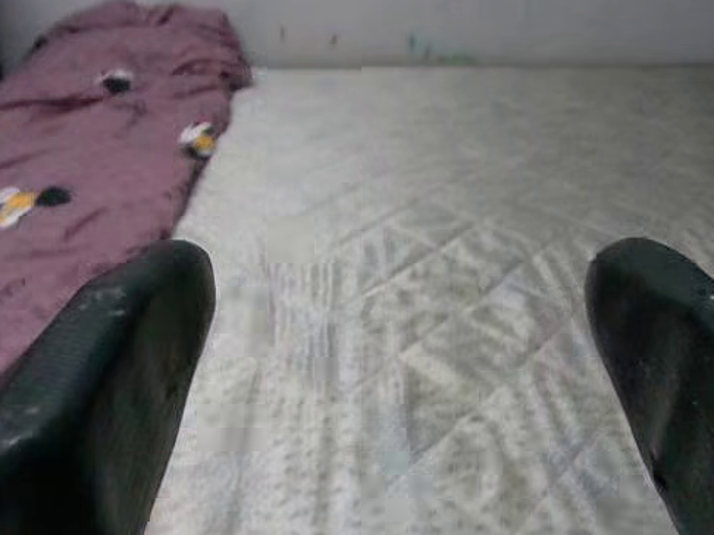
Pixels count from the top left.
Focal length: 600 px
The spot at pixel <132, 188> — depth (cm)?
83 centimeters.
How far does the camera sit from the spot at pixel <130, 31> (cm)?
Depth: 120 centimeters.
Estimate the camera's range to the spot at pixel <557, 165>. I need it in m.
The spot at pixel <557, 165> sits about 0.94 meters away.
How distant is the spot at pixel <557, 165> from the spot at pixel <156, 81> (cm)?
About 74 centimeters, straight-line.
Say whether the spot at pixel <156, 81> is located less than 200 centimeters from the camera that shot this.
Yes.
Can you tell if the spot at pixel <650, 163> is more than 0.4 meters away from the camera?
Yes.
